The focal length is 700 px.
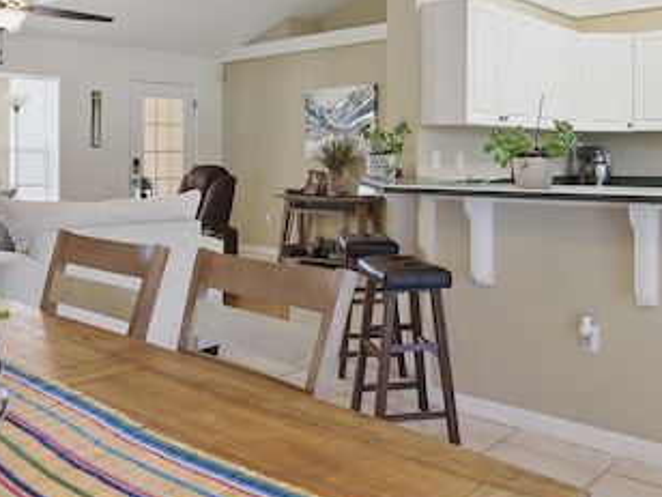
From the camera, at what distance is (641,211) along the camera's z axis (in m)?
2.66

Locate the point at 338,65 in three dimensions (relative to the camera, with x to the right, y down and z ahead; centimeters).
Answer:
(8, -201, 748)

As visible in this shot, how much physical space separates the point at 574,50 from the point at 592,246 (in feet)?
9.43

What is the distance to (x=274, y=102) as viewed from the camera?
321 inches

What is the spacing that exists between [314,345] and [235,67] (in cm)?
768

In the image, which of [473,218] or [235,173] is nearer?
[473,218]

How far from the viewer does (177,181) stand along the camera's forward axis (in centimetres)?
847

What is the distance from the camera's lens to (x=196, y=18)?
7.43m

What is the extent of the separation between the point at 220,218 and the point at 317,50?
230cm

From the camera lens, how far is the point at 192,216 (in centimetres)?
395

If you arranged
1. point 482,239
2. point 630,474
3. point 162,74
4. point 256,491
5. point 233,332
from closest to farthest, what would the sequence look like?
point 256,491
point 233,332
point 630,474
point 482,239
point 162,74

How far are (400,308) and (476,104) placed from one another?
1.31 meters

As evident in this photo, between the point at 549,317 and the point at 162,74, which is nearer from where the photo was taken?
the point at 549,317

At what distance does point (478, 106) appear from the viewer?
414cm

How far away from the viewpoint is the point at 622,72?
17.6 feet

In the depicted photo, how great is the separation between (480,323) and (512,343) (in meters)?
0.17

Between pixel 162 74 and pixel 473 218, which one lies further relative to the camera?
pixel 162 74

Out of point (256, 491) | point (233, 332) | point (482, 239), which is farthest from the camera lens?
point (482, 239)

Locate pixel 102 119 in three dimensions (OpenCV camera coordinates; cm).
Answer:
(-251, -143, 757)

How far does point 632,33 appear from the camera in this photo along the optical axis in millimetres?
5376

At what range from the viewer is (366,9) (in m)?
7.77

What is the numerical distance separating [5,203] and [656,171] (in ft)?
16.0

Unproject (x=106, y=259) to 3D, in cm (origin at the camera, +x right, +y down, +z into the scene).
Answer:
(-57, 2, 178)
